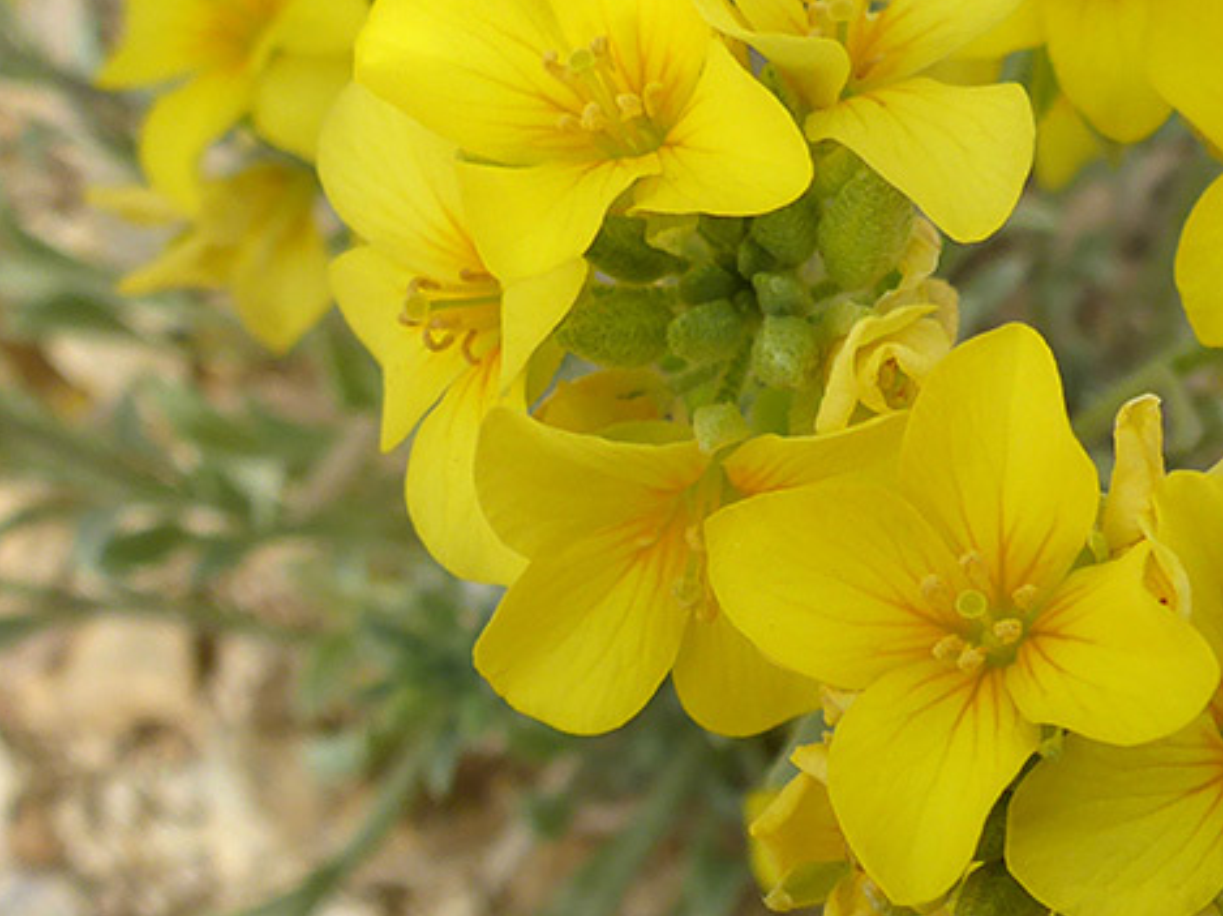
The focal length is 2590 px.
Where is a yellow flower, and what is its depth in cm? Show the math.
Position in the image: (955, 614)
Edges: (924, 901), (992, 332)
Span in pixels = √((992 − 924)² + (901 − 332)²) = 573 px
Physical span ≈ 1.9 cm
Distance from the camera = focal length × physical span ÷ span in pixels = 2590 × 1.9 ÷ 573 = 8.6 cm
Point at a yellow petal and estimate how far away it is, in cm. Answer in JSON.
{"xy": [1002, 458], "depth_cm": 8.7}
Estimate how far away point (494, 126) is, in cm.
9.3
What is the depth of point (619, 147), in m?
0.093
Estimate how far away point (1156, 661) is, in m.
0.083
